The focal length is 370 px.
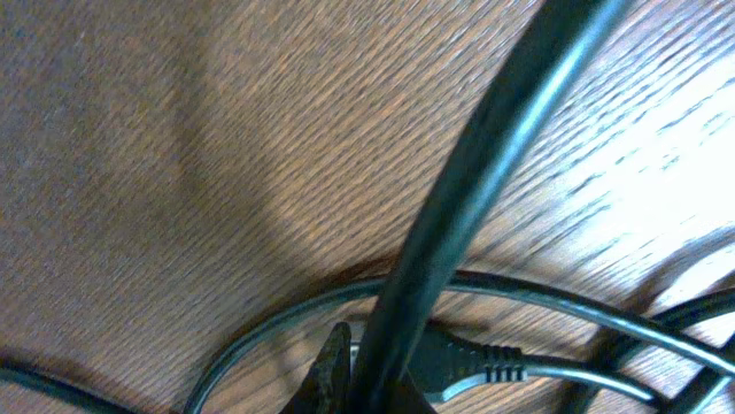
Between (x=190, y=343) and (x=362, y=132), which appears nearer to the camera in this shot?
(x=362, y=132)

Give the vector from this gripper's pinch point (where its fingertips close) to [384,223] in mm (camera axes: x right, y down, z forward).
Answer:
(6, -30, 11)

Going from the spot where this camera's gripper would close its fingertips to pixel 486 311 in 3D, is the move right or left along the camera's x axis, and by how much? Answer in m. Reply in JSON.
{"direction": "right", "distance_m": 0.036}

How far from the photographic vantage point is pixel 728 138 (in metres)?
0.090

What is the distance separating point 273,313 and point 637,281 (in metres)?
0.107

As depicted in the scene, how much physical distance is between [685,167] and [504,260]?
0.050 metres

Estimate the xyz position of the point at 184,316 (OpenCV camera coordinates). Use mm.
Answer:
(-59, 37, 122)

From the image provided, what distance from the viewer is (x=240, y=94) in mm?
98

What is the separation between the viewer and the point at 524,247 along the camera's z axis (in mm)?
104

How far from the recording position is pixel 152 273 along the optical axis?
0.118 meters

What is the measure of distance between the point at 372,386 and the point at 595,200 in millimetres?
77

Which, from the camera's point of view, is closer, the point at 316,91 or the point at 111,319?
the point at 316,91

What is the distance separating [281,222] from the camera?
0.356 feet

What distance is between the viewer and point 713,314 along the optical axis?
0.336 ft

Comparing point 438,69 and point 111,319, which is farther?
point 111,319

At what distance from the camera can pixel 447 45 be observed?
0.090 m

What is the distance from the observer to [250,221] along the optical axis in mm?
109

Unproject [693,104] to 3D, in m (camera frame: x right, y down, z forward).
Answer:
(0.079, -0.024, 0.088)

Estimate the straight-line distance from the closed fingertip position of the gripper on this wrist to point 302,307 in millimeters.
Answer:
28

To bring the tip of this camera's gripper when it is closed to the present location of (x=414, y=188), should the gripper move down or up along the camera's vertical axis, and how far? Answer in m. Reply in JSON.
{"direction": "up", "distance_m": 0.040}

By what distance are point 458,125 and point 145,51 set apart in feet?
0.277

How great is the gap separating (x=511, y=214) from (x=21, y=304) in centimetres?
16.4

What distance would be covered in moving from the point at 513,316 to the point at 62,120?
14.3cm

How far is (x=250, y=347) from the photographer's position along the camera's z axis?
0.400 feet

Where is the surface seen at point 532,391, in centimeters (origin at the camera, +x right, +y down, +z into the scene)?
(5.4, 5.9, 11.8)
